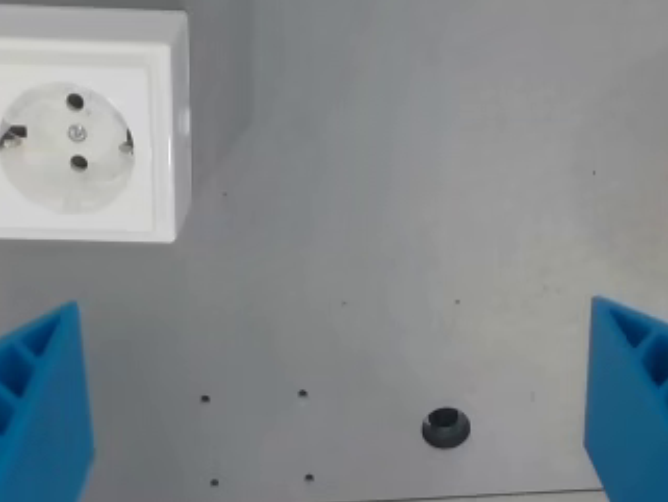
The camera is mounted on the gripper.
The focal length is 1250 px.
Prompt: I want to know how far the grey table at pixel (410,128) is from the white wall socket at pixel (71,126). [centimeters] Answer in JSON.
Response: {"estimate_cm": 11.2}

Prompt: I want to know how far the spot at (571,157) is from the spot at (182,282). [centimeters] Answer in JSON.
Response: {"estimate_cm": 14.1}

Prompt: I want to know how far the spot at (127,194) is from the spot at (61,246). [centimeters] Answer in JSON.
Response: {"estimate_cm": 6.7}

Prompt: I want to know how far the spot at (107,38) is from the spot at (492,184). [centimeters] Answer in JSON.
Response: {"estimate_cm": 14.0}

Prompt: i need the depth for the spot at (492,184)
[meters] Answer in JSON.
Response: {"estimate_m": 0.432}

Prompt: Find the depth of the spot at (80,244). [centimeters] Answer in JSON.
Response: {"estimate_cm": 43.8}

